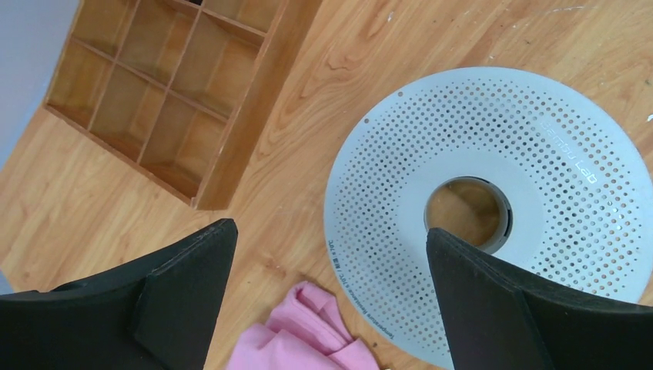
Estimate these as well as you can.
(1) Quick one: depth of the grey perforated spool seen at (539, 139)? Answer in mm. No need to be exact.
Solution: Roughly 204 mm.
(2) Which is farther away in this picture, point (545, 109) or the pink cloth seen at (308, 339)?
Solution: The pink cloth seen at (308, 339).
(3) Work out how far point (203, 338) is from the camera's viewpoint. Answer in mm. No need to be exact.
Solution: Roughly 115 mm.
(4) What is the distance between the grey perforated spool seen at (539, 139) and the pink cloth seen at (308, 339), measured point to point? Answer in mm. No need to be exact.
Solution: Roughly 250 mm.
